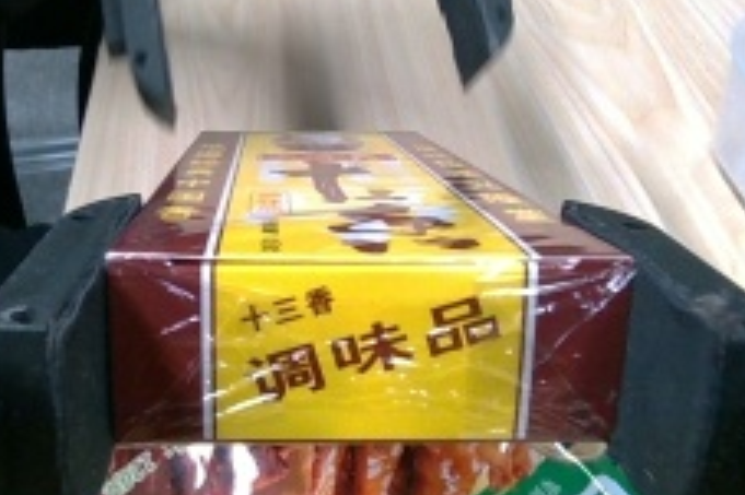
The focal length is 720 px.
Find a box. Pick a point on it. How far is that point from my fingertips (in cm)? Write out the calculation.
Where the fingertips would meet: at (335, 235), depth: about 11.2 cm
Box: at (359, 299), depth: about 7.8 cm
Forward = object depth - fingertip depth = 7.8 - 11.2 = -3.4 cm
Right of the fingertips: about 0.0 cm
Down from the fingertips: about 0.5 cm
Distance = sqrt(forward^2 + right^2 + down^2) = sqrt((-3.4)^2 + 0.0^2 + 0.5^2) = 3.4 cm
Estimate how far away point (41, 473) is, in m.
0.07
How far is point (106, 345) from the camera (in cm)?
7.9
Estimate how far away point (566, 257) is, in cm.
7.8
